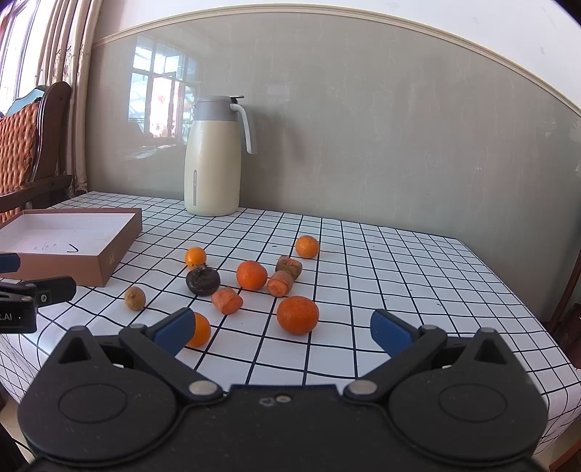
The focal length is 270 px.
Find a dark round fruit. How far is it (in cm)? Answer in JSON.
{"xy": [202, 281], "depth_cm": 32.1}
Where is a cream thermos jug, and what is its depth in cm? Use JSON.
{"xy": [212, 151], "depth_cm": 55.1}
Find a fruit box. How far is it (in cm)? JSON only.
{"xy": [83, 244], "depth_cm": 40.1}
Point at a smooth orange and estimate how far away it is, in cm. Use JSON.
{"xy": [202, 332], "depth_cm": 24.0}
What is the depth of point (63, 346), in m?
0.061
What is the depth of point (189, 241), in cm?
47.4
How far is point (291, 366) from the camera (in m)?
0.237
